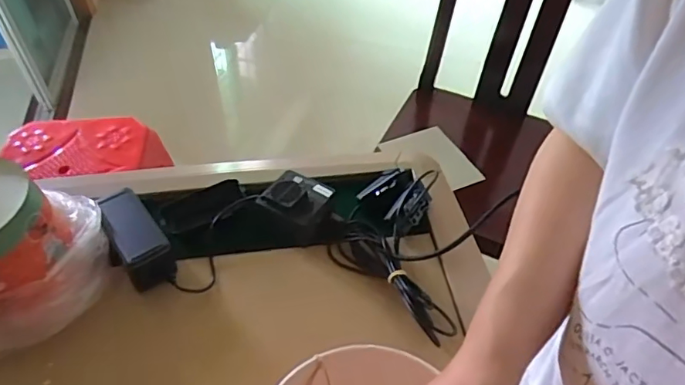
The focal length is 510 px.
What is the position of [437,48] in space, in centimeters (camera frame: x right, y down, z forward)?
(23.1, -35.4, 127.1)

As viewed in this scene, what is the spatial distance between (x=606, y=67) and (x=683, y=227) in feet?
0.389

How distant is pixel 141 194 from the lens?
2.242 ft

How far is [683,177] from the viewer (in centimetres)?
26.3

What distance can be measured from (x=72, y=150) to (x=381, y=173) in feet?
2.157

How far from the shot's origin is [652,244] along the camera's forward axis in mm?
273

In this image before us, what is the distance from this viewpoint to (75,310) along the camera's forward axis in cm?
54.1

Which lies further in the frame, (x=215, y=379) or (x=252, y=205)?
(x=252, y=205)

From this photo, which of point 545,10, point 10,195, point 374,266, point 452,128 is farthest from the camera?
point 452,128

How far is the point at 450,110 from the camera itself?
137.7 centimetres

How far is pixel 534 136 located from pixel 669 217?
105.0 cm

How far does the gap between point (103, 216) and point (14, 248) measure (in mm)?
125

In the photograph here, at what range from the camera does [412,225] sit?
2.118 feet

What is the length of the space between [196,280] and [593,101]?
0.453m

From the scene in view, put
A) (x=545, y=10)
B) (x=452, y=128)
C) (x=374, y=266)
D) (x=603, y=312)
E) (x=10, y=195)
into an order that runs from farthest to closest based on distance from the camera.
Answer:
(x=452, y=128) > (x=545, y=10) > (x=374, y=266) > (x=10, y=195) > (x=603, y=312)

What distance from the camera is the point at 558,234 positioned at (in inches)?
14.27

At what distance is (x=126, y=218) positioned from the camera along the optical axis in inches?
24.07

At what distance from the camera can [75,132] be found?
1008 mm

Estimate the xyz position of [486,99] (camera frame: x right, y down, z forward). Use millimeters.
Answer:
(348, -228, 1270)

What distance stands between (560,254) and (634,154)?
0.088 m

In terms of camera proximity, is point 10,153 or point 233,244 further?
point 10,153

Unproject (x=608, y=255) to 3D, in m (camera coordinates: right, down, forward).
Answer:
(0.154, 0.036, 0.313)

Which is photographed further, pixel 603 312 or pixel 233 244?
pixel 233 244
